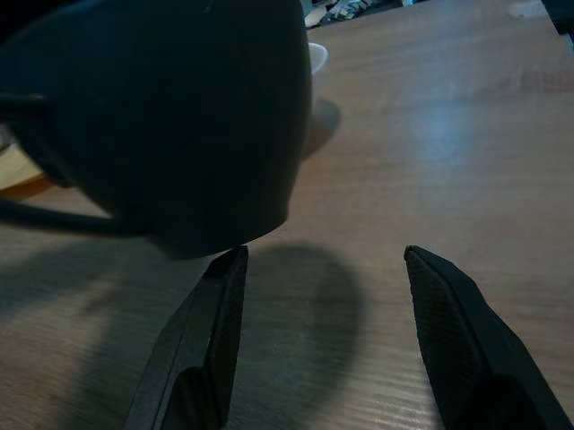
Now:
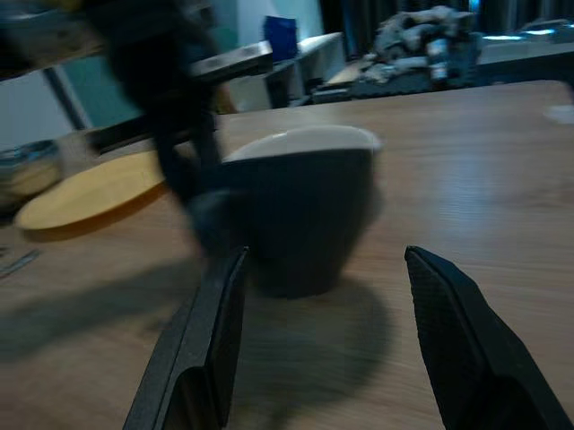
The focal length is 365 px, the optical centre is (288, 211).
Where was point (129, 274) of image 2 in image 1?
hidden
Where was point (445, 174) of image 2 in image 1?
[406, 83]
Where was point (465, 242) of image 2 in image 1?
[426, 144]
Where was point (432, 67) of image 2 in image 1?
out of view
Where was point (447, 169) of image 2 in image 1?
[407, 78]
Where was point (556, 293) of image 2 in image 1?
[517, 178]
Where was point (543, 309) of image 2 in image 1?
[503, 195]
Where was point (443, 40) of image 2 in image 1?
out of view
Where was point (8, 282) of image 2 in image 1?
out of view
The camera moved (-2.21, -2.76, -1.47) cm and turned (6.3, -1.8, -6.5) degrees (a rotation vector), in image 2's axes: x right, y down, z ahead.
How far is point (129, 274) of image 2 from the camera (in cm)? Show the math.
Match in image 1: hidden, so can't triangulate
Depth ≈ 30.7 cm
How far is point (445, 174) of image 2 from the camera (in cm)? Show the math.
Match in image 1: (406, 83)
Lens distortion: small
Corrected for the turn = (406, 83) rotated by (-6.3, 1.8, 6.5) degrees = (426, 140)
Shift in y = 140 - 174 = -34 px
Pixels from centre = 140 - 211 = -71 px
Depth = (focal length × move down - pixels from centre × move ahead) / shift = (365 × (-2.76) - (-71) × (-1.47)) / (-34) = (-1007.4 - 104.37) / (-34) = -1111.77 / (-34) = 32.7 cm
